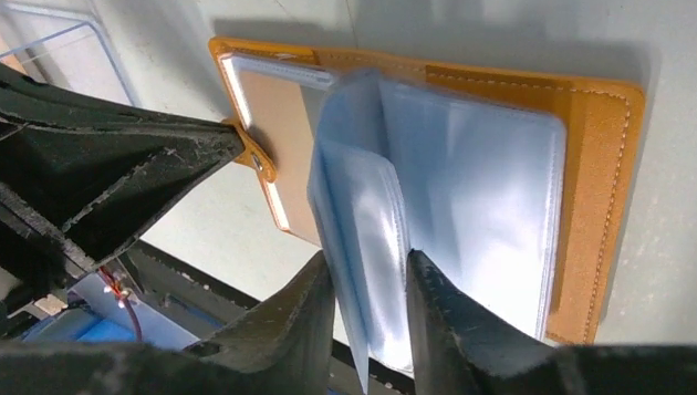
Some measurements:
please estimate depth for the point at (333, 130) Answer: 5.4 in
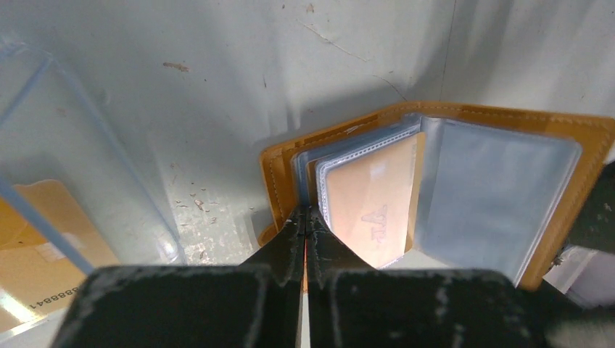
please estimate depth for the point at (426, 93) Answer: 6.1 in
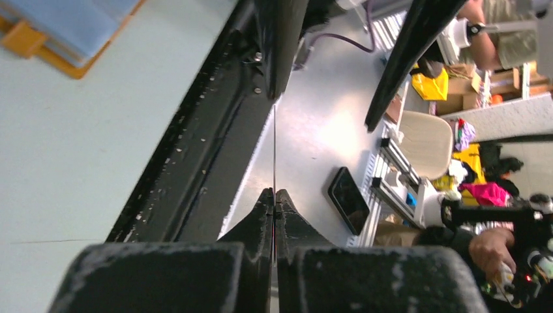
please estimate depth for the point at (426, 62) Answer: 53.2 in
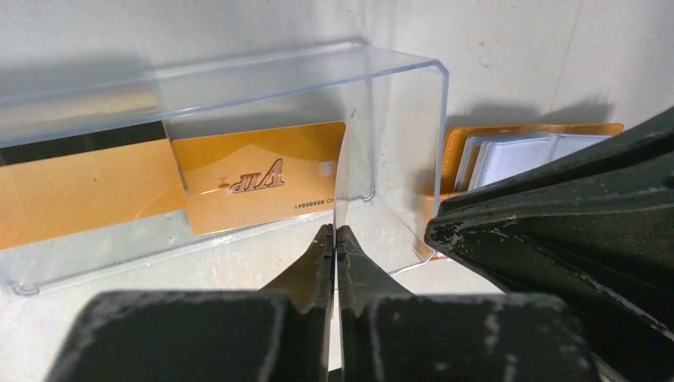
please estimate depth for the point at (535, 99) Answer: 9.0 in
